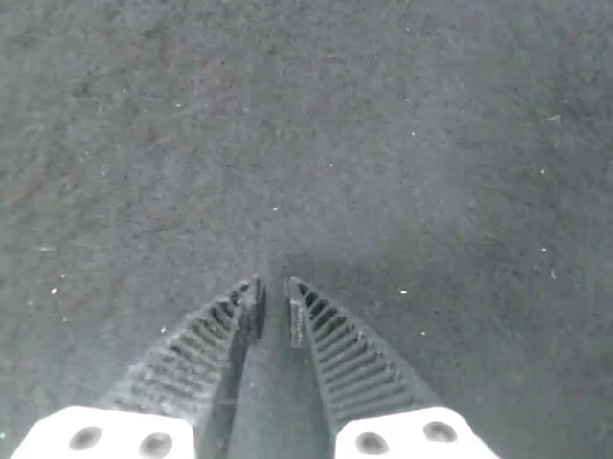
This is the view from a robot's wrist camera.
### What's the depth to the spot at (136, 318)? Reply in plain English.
Looks like 5.2 inches.

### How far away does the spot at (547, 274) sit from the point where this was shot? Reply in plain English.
The camera is 5.3 inches from the spot at (547, 274).

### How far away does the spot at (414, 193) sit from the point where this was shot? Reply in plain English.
I'd estimate 5.3 inches.

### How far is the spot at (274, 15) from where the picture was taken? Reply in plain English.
5.5 inches.

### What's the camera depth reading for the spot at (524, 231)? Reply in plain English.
The depth is 5.3 inches.

